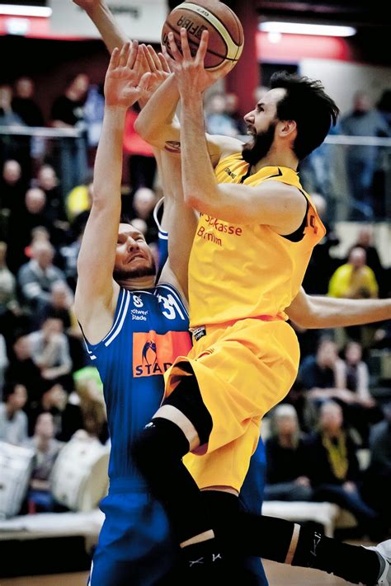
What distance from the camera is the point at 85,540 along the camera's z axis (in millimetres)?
15523

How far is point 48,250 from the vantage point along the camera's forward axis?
1783 centimetres

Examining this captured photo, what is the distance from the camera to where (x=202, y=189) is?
6871 mm

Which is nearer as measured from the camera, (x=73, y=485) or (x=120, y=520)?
(x=120, y=520)

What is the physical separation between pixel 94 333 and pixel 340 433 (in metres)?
10.8

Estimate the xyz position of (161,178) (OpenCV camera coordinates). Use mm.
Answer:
(-149, -500, 8391)

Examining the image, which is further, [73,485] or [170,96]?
[73,485]

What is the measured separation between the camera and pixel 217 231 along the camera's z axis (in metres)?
7.41

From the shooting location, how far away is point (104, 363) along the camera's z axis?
7480 mm

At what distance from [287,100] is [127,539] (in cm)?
188

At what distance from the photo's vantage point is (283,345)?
7387 mm

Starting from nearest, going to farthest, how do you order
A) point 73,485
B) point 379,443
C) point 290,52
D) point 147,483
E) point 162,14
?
point 147,483 < point 73,485 < point 379,443 < point 162,14 < point 290,52

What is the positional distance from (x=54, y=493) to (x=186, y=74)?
9588 millimetres

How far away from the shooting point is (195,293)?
7434 millimetres

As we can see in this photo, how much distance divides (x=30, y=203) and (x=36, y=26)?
38.3ft

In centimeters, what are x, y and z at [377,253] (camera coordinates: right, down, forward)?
(193, -42, 2037)

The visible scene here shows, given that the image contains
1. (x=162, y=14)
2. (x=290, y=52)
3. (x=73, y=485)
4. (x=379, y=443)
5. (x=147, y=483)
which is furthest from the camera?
(x=290, y=52)

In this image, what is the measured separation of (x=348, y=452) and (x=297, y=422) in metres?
0.56

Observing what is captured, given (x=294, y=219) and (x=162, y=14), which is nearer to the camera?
(x=294, y=219)

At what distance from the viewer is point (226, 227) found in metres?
7.37

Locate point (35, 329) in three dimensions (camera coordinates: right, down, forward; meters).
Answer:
(-1.45, 0.33, 17.50)

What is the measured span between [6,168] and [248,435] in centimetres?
1143

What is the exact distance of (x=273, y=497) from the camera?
17.2 meters
